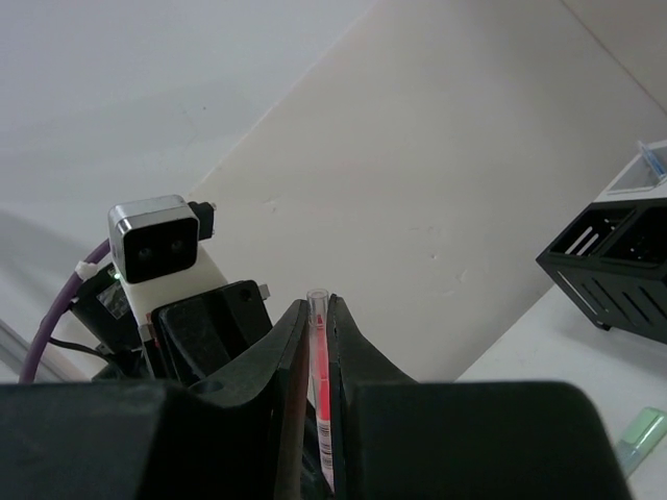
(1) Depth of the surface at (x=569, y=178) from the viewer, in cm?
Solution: 71
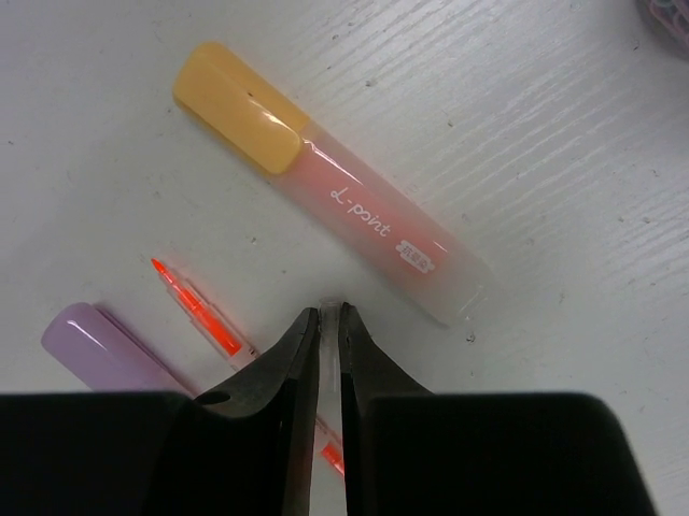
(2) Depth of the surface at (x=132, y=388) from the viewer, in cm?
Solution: 16
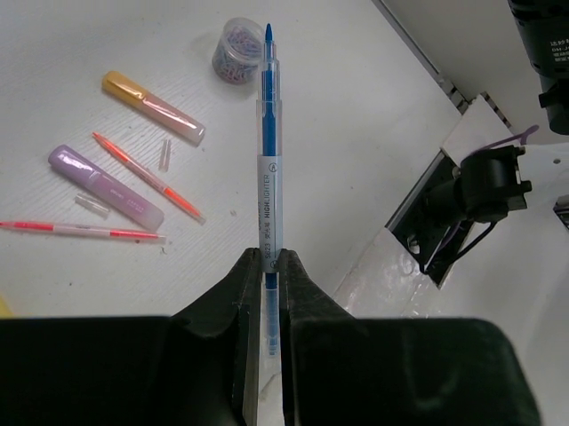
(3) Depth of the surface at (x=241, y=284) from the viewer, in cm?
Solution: 10
